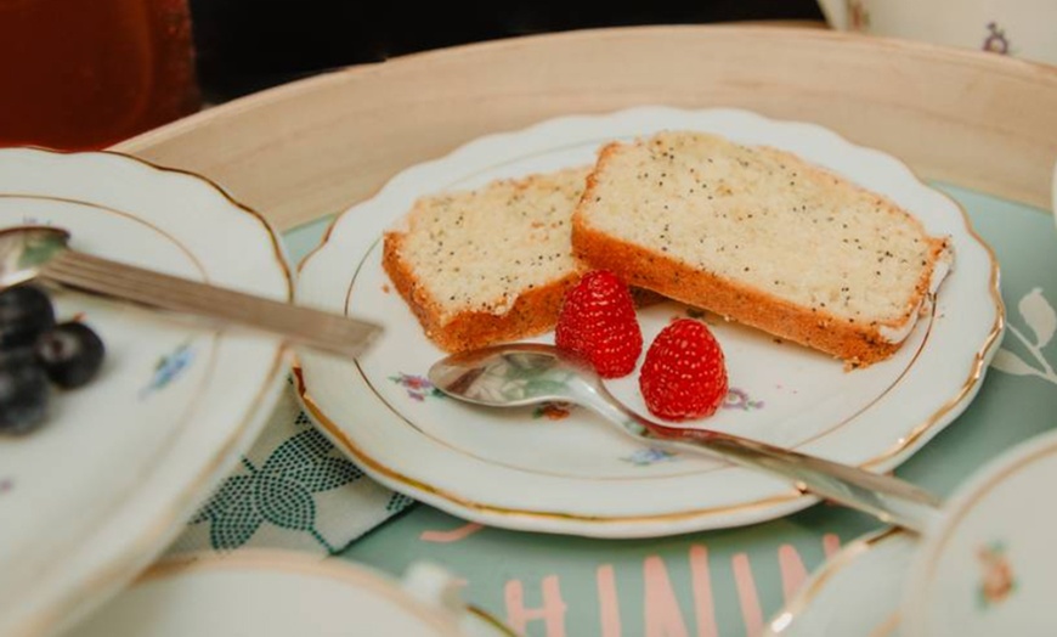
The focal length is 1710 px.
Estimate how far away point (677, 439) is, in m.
0.428
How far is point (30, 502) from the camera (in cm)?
34.2
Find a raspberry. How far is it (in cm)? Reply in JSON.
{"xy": [600, 323], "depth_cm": 45.7}
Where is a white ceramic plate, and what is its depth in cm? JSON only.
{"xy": [580, 443], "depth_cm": 44.5}
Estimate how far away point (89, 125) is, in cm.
55.8
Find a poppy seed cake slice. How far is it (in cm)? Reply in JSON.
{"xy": [762, 241], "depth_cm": 49.0}
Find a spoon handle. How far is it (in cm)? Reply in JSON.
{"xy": [789, 468], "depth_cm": 41.0}
